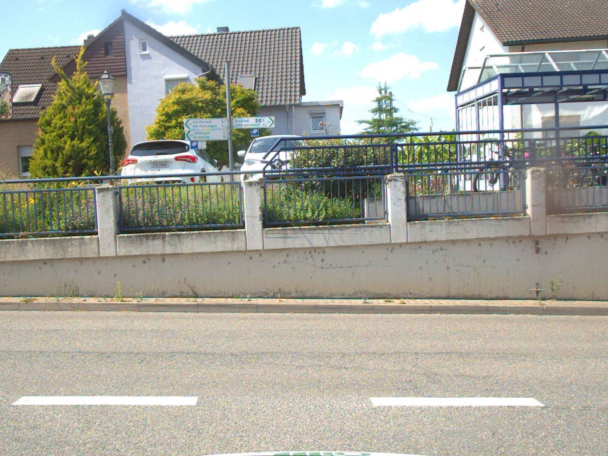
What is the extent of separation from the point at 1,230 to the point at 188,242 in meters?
3.41

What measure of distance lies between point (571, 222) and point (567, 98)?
646cm

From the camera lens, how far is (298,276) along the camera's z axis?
1090 cm

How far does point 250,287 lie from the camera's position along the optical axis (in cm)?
1089

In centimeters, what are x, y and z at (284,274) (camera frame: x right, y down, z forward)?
(-36, 79, 1090)

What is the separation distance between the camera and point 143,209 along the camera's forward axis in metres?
10.9

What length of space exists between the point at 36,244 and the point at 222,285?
328cm

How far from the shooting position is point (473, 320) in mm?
9956

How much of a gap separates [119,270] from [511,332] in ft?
21.3

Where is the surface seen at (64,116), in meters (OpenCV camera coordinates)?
(-10.33, -4.57, 26.21)

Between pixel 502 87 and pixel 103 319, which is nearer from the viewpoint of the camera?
pixel 103 319

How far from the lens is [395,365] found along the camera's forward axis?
675 cm

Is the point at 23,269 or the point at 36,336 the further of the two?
the point at 23,269

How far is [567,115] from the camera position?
3008cm

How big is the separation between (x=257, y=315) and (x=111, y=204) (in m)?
3.16

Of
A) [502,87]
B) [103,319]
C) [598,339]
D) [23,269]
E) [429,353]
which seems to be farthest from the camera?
[502,87]

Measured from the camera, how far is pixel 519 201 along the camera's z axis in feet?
37.6

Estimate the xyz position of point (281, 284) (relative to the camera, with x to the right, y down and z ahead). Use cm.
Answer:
(-40, 95, 1088)

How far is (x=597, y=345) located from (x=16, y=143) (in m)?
30.0

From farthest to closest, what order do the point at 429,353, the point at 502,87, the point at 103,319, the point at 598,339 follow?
the point at 502,87, the point at 103,319, the point at 598,339, the point at 429,353

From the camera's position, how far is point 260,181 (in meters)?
12.2

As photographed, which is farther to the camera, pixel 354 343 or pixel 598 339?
pixel 598 339

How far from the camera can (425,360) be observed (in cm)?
709
